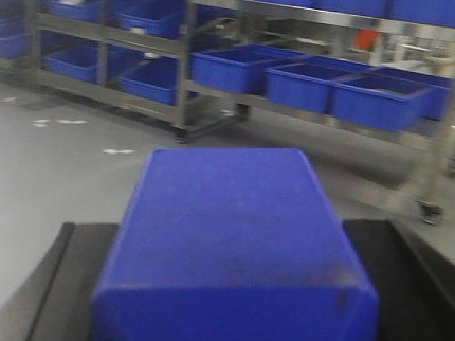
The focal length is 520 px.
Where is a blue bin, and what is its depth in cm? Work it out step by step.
Location: (234, 282)
Edges: (104, 267), (362, 267)
Apparent span = 362 - 104 = 258 px
Real span ≈ 3.9 cm
Distance from the camera = focal length · real span / apparent span = 520 · 3.9 / 258 = 7.9 cm
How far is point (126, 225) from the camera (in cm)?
9.2
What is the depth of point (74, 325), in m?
0.081
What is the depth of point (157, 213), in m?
0.097
